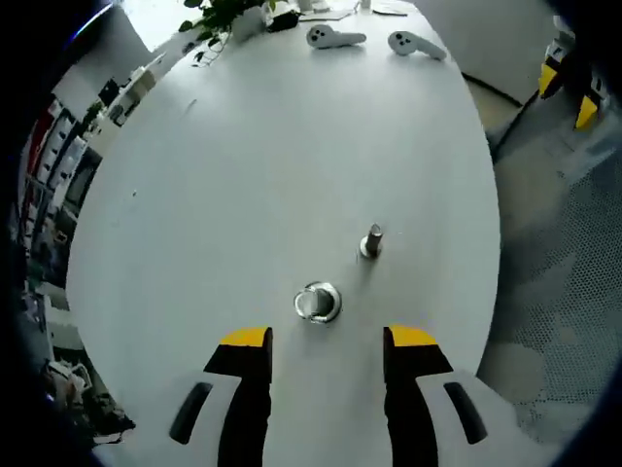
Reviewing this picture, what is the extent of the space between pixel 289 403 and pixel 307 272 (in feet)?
0.460

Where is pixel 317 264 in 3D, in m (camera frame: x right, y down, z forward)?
(-0.007, 0.025, 0.194)

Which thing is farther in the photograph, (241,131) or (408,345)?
(241,131)

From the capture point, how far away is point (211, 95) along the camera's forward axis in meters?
0.316

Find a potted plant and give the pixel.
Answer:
(228, 12)

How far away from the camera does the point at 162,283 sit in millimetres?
209

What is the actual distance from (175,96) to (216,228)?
0.519 m

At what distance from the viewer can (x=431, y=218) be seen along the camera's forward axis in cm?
19.2

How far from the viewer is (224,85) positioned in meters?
0.321

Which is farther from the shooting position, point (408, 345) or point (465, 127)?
point (465, 127)

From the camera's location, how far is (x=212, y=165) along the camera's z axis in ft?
0.813

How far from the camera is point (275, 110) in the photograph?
0.262m

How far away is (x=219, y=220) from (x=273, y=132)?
13.6cm

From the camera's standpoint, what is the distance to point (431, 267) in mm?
180

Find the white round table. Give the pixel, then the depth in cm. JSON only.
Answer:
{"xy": [243, 175], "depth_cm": 23.4}

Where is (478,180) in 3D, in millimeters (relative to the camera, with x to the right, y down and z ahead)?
(192, -71, 196)

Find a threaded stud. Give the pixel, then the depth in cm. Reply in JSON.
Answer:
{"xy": [371, 241], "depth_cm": 14.9}

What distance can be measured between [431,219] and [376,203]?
0.201ft

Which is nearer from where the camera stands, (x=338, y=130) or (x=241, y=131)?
(x=338, y=130)

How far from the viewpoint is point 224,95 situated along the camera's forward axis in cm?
30.4
